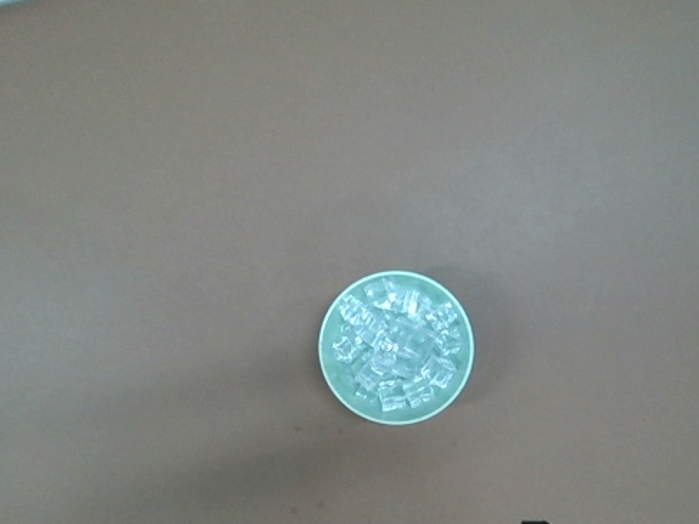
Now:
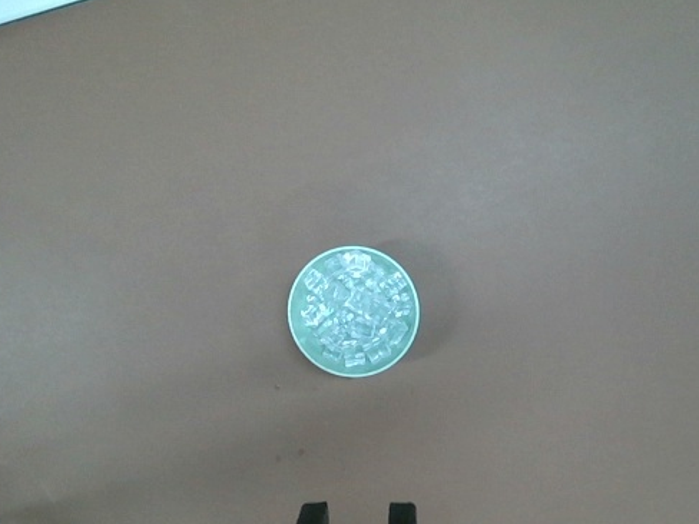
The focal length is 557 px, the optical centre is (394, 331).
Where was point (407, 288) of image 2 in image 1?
[458, 322]
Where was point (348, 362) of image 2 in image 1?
[386, 406]
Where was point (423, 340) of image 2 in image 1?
[474, 384]
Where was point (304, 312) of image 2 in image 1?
[336, 345]
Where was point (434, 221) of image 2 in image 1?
[492, 247]
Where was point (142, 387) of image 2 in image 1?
[142, 419]
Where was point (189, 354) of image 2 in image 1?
[199, 384]
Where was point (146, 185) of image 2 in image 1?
[164, 188]
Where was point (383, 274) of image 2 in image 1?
[430, 304]
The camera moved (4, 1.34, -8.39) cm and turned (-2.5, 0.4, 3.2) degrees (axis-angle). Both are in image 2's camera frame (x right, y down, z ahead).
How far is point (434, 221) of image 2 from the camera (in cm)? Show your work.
Match in image 1: (492, 247)
Lens distortion: small
Without the rotation = (492, 247) rotated by (2.5, -0.4, -3.2) degrees = (483, 217)
Disparity in x = 483 - 434 = 49 px
Pixels from centre = 483 - 394 = 89 px
Depth = (focal length * move right - pixels from centre * move ahead) / disparity = (557 * 4 - 89 * (-8.39)) / 49 = (2228 - (-746.71)) / 49 = 2974.71 / 49 = 60.7 cm
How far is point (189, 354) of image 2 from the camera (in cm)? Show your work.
Match in image 1: (199, 384)
Lens distortion: small
Without the rotation = (199, 384) rotated by (2.5, -0.4, -3.2) degrees = (198, 371)
Disparity in y = 371 - 354 = 17 px
Pixels from centre = 371 - 331 = 40 px
Depth = (focal length * move down - pixels from centre * move ahead) / disparity = (557 * 1.34 - 40 * (-8.39)) / 17 = (746.38 - (-335.6)) / 17 = 1081.98 / 17 = 63.6 cm
